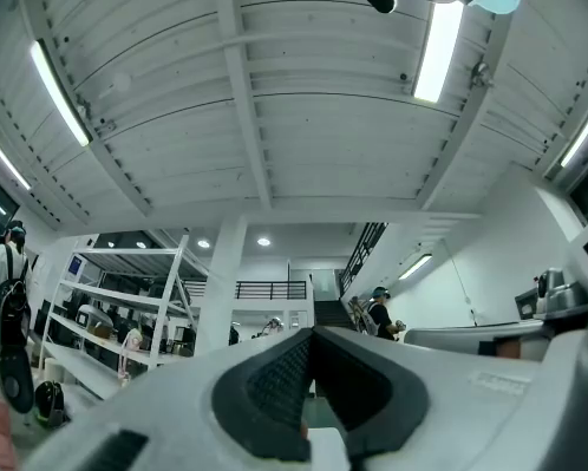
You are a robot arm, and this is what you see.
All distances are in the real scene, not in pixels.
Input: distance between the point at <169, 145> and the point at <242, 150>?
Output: 0.85 m.
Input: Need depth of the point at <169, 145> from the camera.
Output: 1.67 m.
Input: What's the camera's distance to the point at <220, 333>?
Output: 1.51 m.
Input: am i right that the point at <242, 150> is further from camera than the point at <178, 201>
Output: No.
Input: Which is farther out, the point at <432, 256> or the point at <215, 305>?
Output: The point at <432, 256>.
